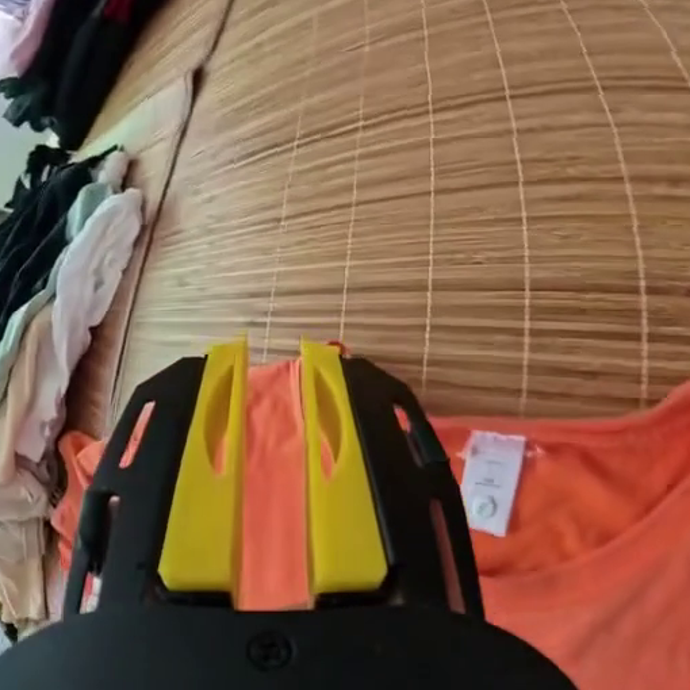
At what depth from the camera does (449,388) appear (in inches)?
8.97

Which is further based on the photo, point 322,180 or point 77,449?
point 77,449

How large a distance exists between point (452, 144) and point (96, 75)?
1.017 metres

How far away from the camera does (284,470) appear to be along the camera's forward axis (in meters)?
0.259

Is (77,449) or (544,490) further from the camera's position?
(77,449)

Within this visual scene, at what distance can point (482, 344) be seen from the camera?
0.223 metres

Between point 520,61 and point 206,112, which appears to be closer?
point 520,61

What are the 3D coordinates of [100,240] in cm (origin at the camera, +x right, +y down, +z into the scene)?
(-31.4, -14.4, 41.9)

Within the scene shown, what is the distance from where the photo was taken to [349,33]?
32.9cm

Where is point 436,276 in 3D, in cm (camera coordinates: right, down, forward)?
(6.0, -4.5, 24.5)

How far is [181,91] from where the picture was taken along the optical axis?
18.25 inches

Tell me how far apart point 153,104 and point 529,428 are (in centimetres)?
67.5

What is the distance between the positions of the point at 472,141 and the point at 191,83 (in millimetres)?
450

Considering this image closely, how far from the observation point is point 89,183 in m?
0.489

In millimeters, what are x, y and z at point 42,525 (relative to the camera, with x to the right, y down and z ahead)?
(-513, 312, 467)

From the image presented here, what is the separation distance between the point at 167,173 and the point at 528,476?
51.5 cm

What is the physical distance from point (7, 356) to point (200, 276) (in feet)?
1.110

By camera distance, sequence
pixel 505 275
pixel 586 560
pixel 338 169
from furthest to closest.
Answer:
pixel 338 169 → pixel 505 275 → pixel 586 560

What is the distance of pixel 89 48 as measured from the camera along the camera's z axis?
0.665 meters

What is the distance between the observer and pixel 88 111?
29.24 inches

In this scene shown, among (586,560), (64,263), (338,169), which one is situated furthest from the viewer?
(64,263)

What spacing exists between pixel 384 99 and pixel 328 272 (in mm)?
163

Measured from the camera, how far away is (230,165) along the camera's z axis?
0.379m
